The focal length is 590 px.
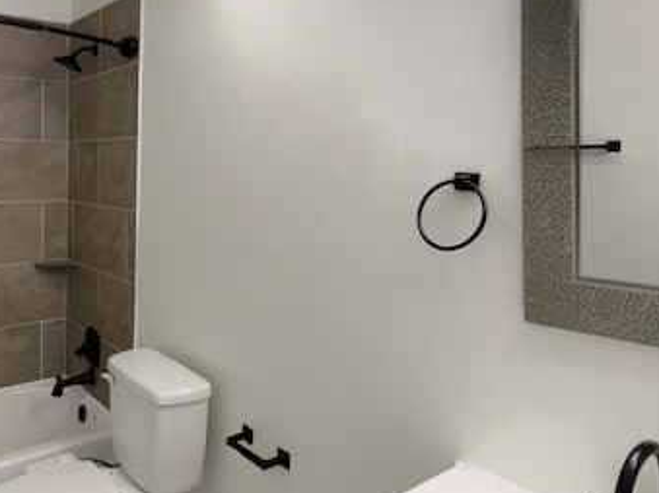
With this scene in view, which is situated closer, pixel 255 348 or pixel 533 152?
pixel 533 152

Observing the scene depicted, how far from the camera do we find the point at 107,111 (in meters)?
2.47

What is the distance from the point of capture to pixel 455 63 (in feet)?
4.28

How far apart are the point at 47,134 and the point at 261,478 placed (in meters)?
1.99

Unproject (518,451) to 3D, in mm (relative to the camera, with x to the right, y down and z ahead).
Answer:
(360, 407, 1196)

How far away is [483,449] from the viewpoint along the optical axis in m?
1.25

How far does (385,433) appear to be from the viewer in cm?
141

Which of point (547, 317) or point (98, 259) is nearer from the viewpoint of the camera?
point (547, 317)

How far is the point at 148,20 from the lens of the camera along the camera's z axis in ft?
7.29

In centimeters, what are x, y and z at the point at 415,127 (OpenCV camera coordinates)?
(18, -26, 137)

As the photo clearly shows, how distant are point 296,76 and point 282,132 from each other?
0.15 m

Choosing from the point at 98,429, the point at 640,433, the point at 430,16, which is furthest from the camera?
the point at 98,429

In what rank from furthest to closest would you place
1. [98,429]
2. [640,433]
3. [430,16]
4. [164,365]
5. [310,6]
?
[98,429] → [164,365] → [310,6] → [430,16] → [640,433]

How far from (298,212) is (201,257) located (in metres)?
0.50

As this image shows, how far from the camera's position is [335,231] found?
5.03 feet

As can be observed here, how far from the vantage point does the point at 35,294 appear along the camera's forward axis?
8.94ft

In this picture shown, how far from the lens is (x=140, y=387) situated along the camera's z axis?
5.85ft

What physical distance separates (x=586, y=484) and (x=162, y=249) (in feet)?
5.09

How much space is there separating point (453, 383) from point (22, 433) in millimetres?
2249

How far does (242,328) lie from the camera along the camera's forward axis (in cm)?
179

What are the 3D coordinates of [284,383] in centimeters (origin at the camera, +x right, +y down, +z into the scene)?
(-14, 40, 166)

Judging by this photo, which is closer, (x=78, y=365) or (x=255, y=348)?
(x=255, y=348)

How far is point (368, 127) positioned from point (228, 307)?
74 cm
